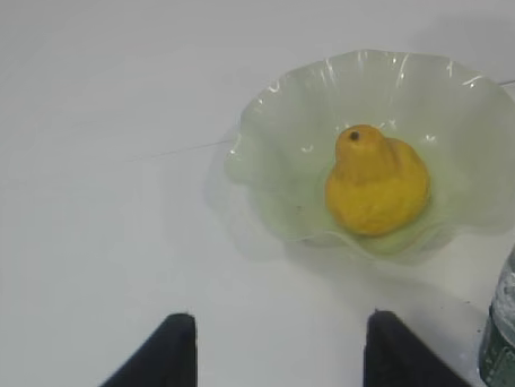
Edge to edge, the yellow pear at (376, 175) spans 0.071 m.
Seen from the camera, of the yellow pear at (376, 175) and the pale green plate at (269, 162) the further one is the pale green plate.
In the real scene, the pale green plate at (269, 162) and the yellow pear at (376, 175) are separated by 0.107 m, point to point.
